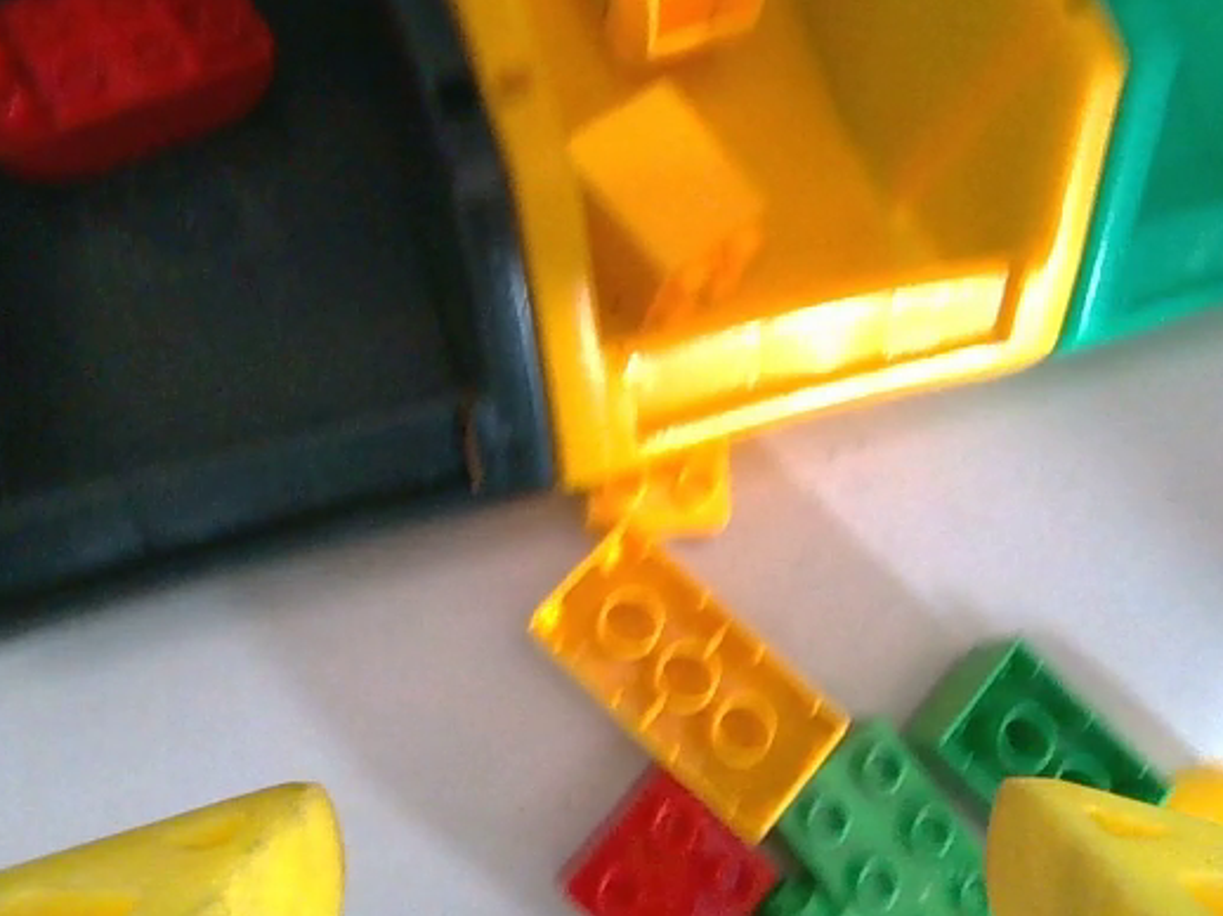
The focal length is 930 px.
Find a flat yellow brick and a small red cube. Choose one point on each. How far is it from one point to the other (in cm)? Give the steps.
Flat yellow brick: at (683, 676), depth ≈ 19.3 cm
Small red cube: at (671, 877), depth ≈ 18.1 cm
Gap across the image ≈ 3.7 cm
Depth gap = 19.3 − 18.1 = 1.2 cm
Straight-line distance = √(gap across the image² + depth gap²) = √(3.7² + 1.2²) = 3.9 cm
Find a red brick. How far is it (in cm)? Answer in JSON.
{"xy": [93, 50], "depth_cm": 20.0}
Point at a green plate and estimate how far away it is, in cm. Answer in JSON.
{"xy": [896, 827], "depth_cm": 19.2}
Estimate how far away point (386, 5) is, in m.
0.16
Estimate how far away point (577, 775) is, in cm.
20.3
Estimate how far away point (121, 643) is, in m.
0.19
